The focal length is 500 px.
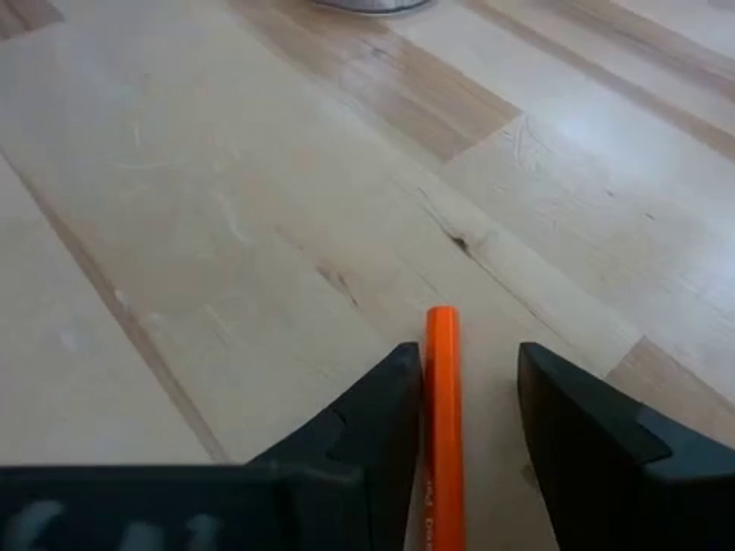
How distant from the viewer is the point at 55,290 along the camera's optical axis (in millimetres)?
118

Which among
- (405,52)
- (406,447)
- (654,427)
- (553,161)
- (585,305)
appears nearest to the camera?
(654,427)

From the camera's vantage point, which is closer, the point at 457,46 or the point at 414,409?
the point at 414,409

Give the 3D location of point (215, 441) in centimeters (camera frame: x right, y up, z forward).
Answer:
(-2.9, -3.2, 9.7)

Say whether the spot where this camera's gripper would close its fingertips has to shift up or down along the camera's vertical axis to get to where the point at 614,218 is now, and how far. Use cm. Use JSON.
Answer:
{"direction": "up", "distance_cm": 3.5}

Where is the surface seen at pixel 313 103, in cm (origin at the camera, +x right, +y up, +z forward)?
(-1.6, 5.1, 15.1)

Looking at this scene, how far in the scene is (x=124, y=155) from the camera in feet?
0.464

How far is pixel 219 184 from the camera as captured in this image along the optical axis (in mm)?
134

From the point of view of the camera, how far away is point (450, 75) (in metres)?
0.156

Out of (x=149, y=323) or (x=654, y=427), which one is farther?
(x=149, y=323)

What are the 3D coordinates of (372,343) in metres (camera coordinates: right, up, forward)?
(0.001, -0.015, 0.106)

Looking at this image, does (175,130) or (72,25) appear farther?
(72,25)

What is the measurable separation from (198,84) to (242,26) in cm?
3.3

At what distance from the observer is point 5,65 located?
166 mm

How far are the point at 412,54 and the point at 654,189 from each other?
0.088 metres

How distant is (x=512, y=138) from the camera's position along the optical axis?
140 millimetres

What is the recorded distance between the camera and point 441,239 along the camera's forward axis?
12.1 centimetres

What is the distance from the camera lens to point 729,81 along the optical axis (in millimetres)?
152

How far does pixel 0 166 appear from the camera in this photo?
0.141 m

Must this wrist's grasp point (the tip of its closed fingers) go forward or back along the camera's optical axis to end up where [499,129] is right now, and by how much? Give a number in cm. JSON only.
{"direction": "forward", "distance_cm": 3.4}

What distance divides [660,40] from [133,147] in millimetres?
175

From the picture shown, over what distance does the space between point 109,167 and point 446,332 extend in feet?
0.331

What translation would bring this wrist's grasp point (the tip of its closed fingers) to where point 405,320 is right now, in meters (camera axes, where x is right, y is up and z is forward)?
(-0.013, 0.010, 0.001)

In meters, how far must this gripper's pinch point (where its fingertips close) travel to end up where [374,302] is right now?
0.025

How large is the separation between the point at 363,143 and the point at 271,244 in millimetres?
41

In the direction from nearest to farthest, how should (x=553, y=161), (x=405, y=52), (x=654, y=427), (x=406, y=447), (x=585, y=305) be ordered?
(x=654, y=427)
(x=406, y=447)
(x=585, y=305)
(x=553, y=161)
(x=405, y=52)
